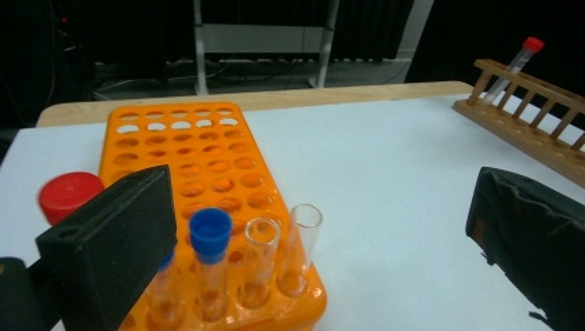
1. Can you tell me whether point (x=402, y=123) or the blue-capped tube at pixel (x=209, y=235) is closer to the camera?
the blue-capped tube at pixel (x=209, y=235)
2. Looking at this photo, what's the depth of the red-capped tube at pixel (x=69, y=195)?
around 10.8 centimeters
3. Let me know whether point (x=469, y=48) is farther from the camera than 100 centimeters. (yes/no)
yes
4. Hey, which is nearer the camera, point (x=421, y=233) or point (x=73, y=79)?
point (x=421, y=233)
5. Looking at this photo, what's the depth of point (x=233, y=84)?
around 189.5 centimeters
